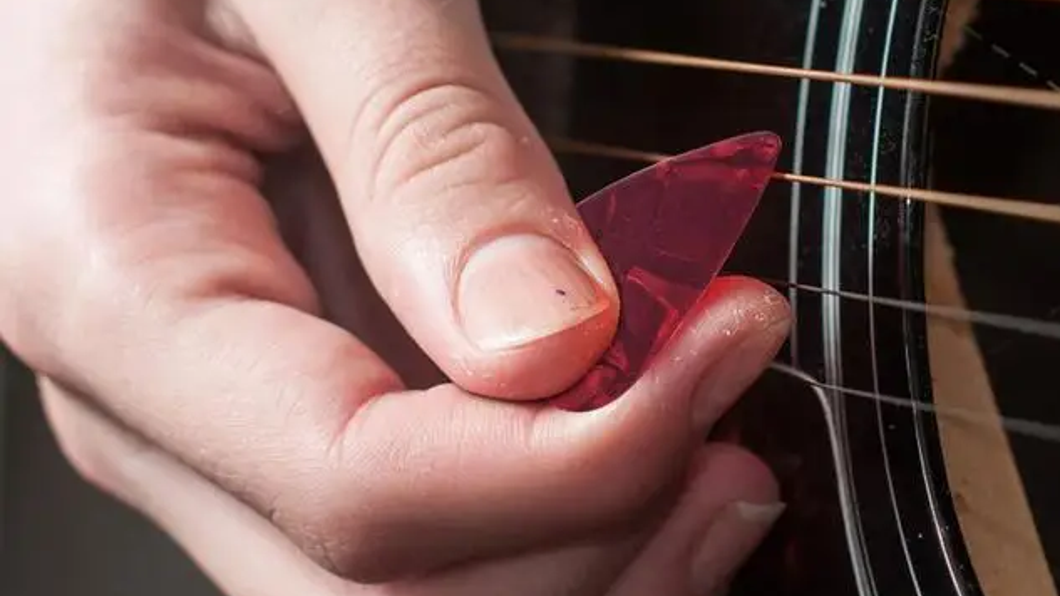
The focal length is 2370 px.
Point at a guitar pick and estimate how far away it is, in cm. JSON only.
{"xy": [668, 250], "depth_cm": 18.6}
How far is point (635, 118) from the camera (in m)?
0.219
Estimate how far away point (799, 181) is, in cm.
19.8
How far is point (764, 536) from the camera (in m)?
0.207
